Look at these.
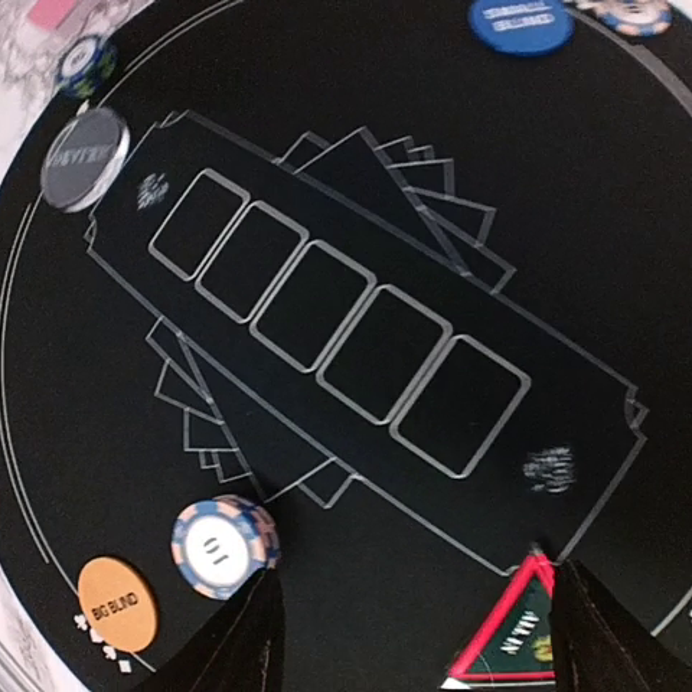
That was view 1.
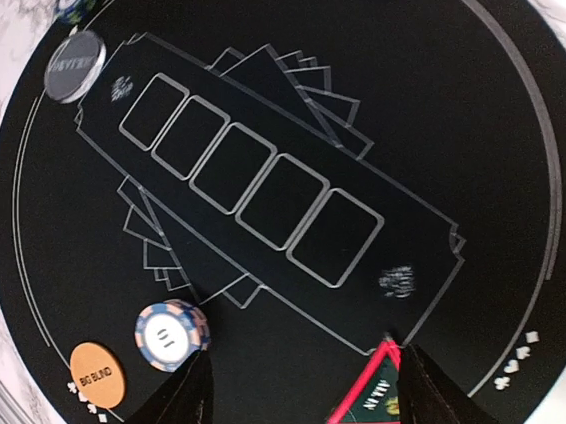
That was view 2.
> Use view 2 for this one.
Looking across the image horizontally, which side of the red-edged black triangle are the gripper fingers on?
Left.
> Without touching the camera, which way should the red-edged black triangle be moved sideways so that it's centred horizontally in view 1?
Left.
